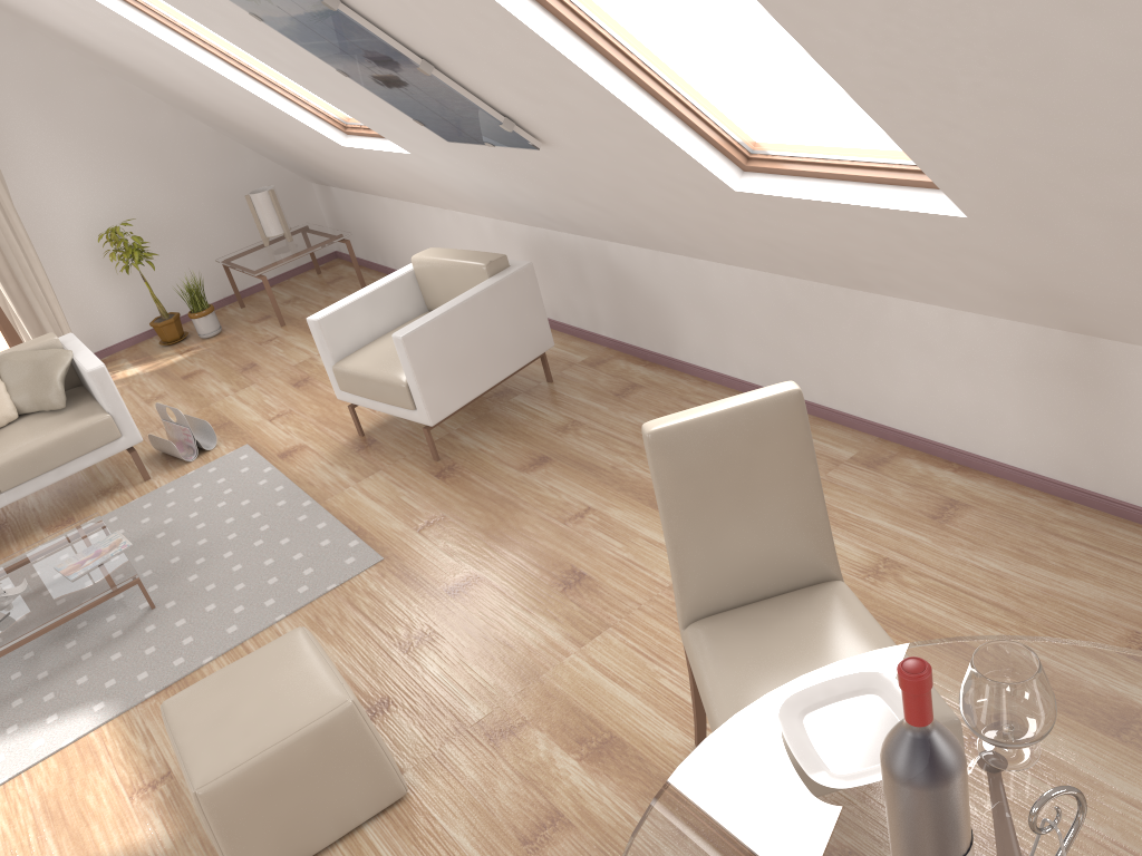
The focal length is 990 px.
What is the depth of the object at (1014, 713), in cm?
149.6
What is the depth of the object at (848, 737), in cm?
162.4
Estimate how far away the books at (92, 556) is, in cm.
401.9
